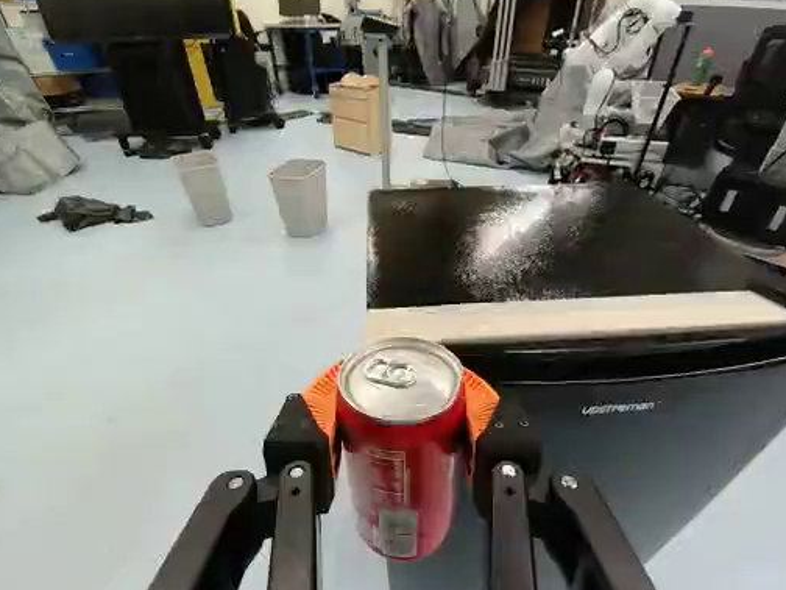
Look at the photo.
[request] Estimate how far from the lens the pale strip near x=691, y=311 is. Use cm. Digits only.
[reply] 37.0
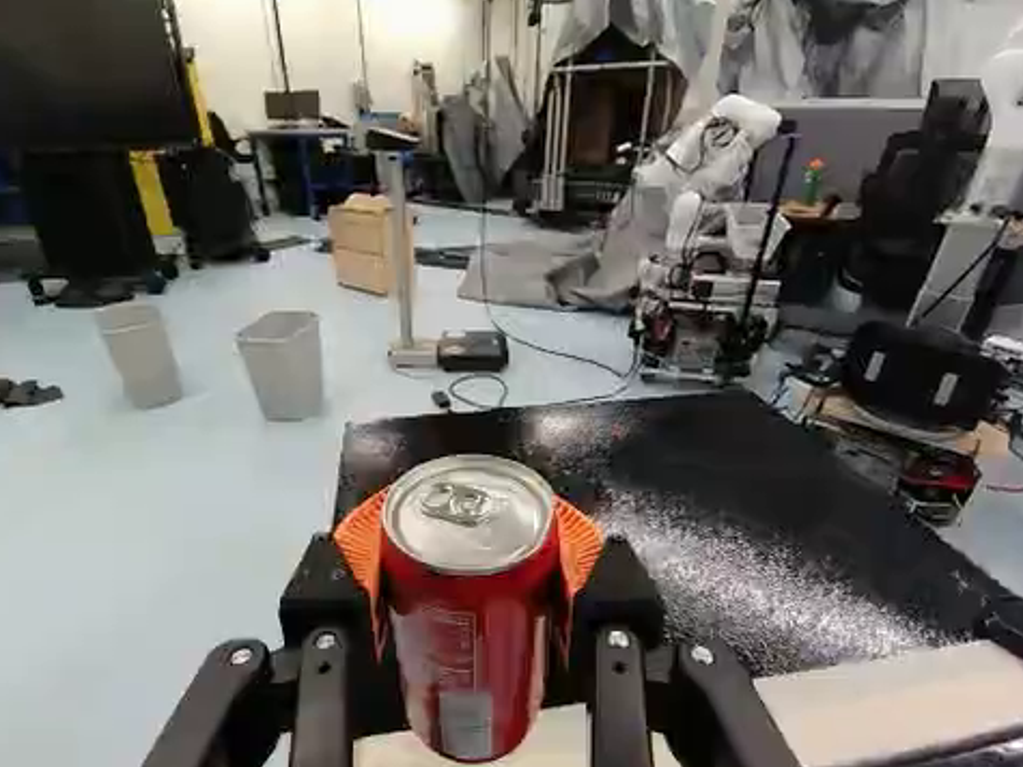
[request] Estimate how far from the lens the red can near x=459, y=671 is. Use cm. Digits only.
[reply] 16.5
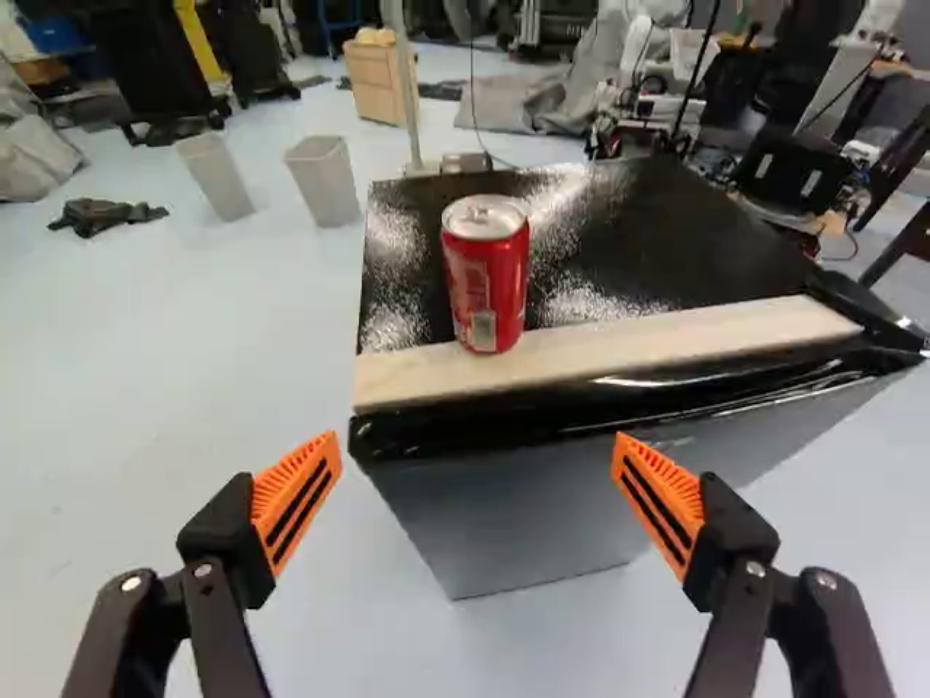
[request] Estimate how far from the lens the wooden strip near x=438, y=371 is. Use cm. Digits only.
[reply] 27.2
